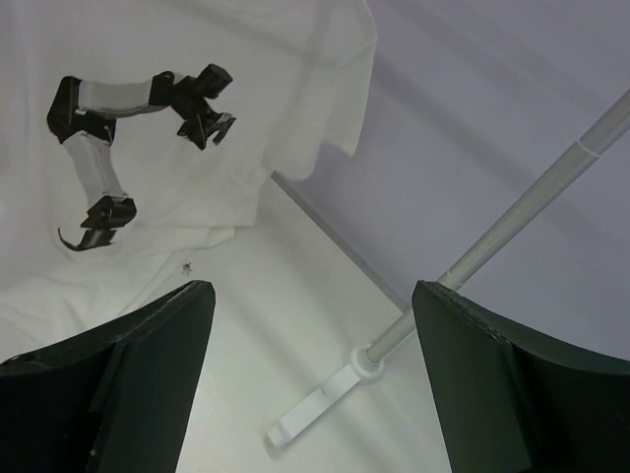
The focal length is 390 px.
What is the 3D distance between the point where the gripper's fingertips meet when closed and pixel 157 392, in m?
0.067

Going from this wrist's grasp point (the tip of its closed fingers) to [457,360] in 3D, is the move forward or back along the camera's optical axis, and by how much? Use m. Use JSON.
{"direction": "back", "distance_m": 0.045}

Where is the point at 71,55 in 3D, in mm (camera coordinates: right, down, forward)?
(-227, -170, 363)

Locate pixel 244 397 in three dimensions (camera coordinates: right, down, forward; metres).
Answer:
(-0.089, 0.216, 0.513)

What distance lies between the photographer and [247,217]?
0.679 m

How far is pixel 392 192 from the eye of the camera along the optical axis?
0.654 m

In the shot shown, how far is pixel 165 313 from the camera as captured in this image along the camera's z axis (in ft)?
0.349

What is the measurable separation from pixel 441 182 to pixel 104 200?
0.477 meters

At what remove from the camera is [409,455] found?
1.799ft

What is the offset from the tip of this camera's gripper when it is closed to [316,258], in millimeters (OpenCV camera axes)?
(9, 22, 552)

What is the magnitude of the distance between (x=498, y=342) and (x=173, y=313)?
84 mm

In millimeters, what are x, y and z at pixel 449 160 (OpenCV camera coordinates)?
(202, -109, 567)

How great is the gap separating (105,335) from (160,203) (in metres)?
0.511

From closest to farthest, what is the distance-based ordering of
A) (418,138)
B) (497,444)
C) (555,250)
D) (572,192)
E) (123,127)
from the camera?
(497,444) < (123,127) < (572,192) < (555,250) < (418,138)

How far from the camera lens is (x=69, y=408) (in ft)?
0.212

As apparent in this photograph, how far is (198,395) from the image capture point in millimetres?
492

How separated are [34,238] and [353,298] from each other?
0.488 m

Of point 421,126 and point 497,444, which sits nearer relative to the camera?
point 497,444

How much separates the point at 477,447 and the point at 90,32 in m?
0.430

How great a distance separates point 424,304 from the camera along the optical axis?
0.136 metres

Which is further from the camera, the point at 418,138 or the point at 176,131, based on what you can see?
the point at 418,138

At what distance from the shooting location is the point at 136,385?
3.47 inches

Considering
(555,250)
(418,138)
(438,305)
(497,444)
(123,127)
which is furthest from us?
(418,138)

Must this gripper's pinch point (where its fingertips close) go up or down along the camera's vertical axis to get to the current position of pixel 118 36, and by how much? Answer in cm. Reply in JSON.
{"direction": "up", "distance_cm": 21.0}

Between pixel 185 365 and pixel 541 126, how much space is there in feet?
1.670

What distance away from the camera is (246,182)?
61.6 cm

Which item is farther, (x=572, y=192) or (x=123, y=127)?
(x=572, y=192)
